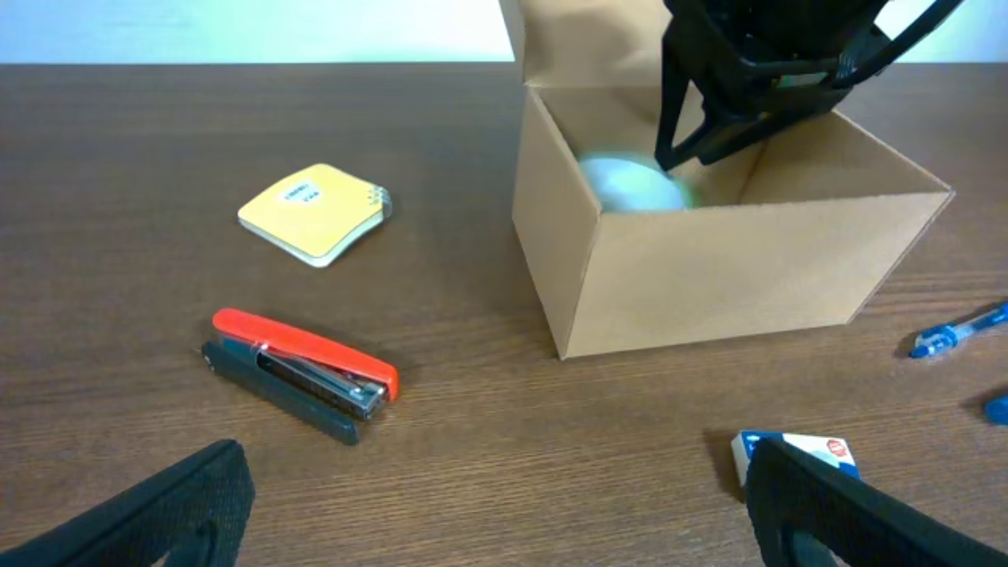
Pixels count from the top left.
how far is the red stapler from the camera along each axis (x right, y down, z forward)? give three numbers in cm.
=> (-8.9, 4.6, 24.8)
